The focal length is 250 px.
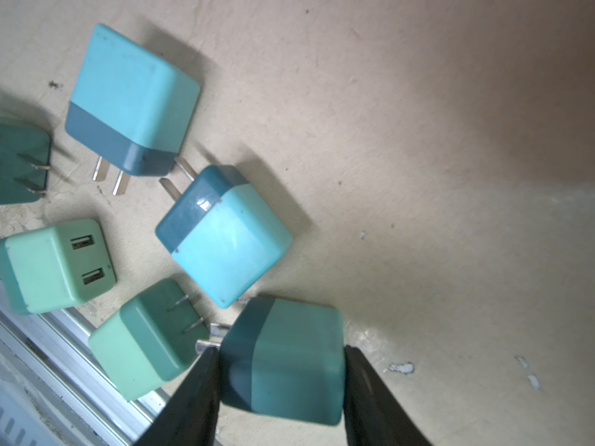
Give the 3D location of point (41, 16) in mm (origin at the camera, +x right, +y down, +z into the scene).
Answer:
(-137, -103, 125)

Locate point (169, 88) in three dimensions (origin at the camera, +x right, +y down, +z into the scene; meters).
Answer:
(-0.051, -0.050, 0.096)

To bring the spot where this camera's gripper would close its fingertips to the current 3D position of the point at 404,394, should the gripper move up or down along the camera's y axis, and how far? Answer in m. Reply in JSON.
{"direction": "down", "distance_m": 0.027}

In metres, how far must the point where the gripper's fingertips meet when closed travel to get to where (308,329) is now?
0.015

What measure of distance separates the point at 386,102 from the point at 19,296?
201mm

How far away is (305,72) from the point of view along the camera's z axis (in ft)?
0.357

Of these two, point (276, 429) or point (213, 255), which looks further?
point (276, 429)

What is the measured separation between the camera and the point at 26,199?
0.133 meters

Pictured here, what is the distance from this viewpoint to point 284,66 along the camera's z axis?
110mm

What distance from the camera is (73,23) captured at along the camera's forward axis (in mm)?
122

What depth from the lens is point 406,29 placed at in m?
0.101

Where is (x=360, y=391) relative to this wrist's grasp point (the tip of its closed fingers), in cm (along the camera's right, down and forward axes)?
(2.4, -0.2, -1.7)

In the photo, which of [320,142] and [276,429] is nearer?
[320,142]

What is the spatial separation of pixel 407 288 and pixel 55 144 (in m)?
0.203

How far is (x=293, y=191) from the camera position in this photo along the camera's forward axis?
0.118 meters

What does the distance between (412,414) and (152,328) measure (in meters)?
0.130

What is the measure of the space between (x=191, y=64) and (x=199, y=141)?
0.109 ft

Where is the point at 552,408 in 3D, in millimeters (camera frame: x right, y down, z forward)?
(109, 75, 115)

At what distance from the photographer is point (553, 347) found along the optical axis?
0.365 ft

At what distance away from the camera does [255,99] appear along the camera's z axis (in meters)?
0.114

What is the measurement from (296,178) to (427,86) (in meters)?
0.063

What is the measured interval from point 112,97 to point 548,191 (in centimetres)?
17.5

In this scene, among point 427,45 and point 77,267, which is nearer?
point 427,45

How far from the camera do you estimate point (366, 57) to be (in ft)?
0.342

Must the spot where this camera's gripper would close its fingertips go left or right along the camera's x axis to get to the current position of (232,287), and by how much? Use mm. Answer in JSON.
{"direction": "left", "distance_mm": 22}
